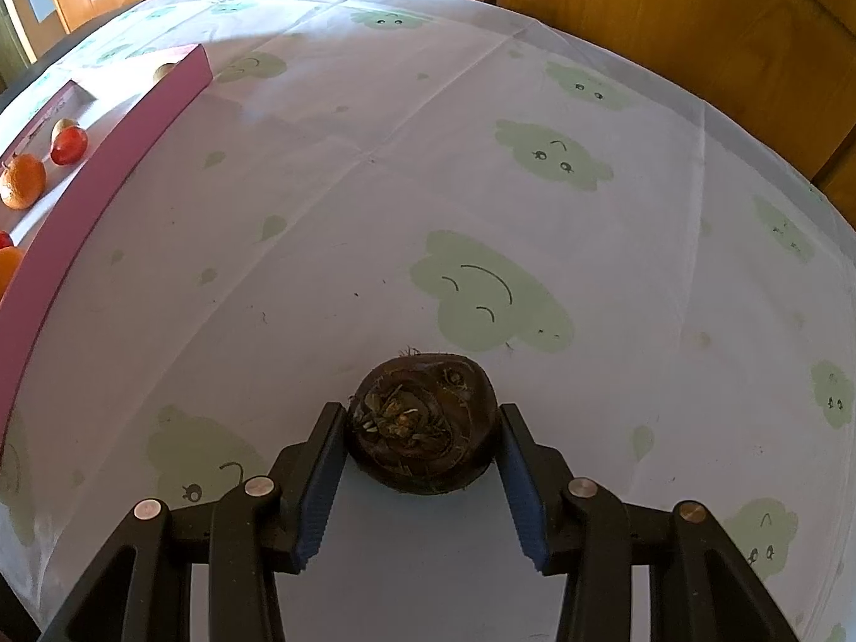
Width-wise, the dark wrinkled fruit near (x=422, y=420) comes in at 4.4 cm.
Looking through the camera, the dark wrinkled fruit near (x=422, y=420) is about 10.2 cm away.
